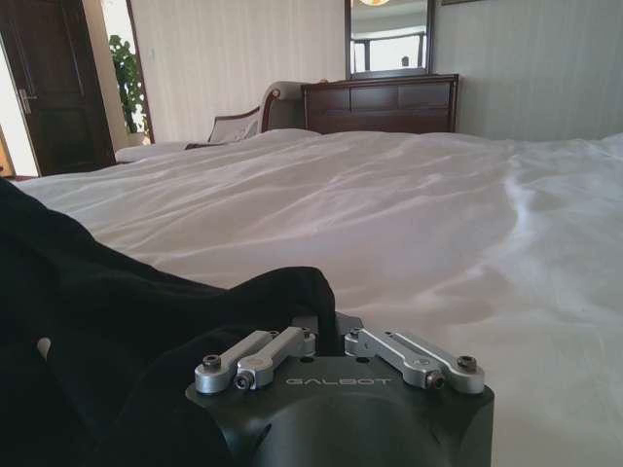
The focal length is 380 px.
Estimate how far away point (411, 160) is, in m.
0.832
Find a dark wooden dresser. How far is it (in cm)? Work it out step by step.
Pixel: (416, 104)
Endpoints: (305, 105), (456, 103)
Size in pixels = sqrt((456 - 305)^2 + (105 - 103)^2) = 151 px
True size ≈ 110.3 cm
Depth = focal length * true size / size in pixels = 380 * 110.3 / 151 = 277.6 cm
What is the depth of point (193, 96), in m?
3.880
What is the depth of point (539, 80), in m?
2.691
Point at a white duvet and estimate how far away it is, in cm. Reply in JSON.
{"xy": [481, 245], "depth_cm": 36.6}
